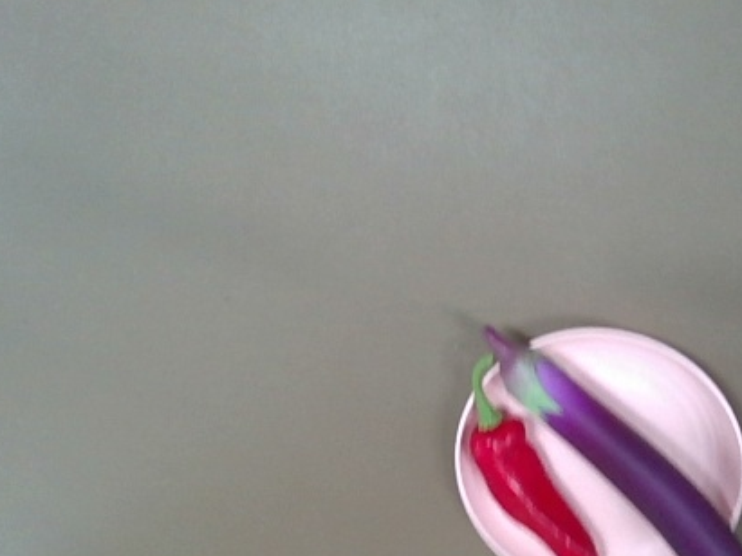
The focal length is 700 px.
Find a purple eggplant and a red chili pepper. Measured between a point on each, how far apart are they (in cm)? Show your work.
Purple eggplant: pixel (636, 468), depth ≈ 44.1 cm
Red chili pepper: pixel (511, 468), depth ≈ 48.5 cm
Gap in the image plane ≈ 7.6 cm
Depth gap = 48.5 - 44.1 = 4.4 cm
Straight-line distance = √(gap in the image plane² + depth gap²) = √(7.6² + 4.4²) = 8.8 cm
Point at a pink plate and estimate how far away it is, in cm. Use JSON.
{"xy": [632, 370], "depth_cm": 47.9}
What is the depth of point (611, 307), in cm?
47.6
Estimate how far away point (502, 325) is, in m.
0.498
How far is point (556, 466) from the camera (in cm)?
51.3
